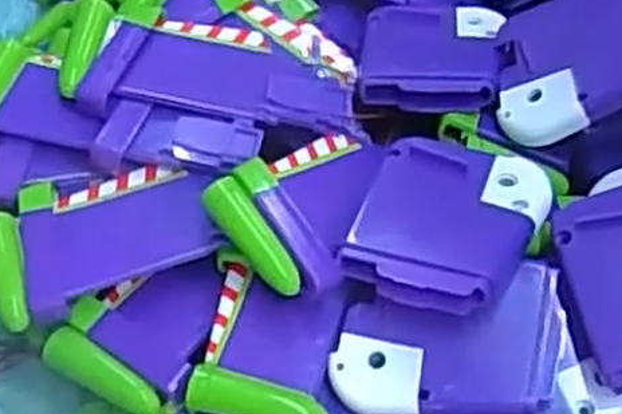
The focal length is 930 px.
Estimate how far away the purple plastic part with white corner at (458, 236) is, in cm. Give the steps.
Endpoints: (483, 152), (411, 306)
Physical span ≈ 5.0 cm
Span in the image = √((483 − 411)² + (306 − 152)²) = 170 px
Distance = focal length × physical span ÷ span in the image = 930 × 5.0 ÷ 170 = 27.4 cm
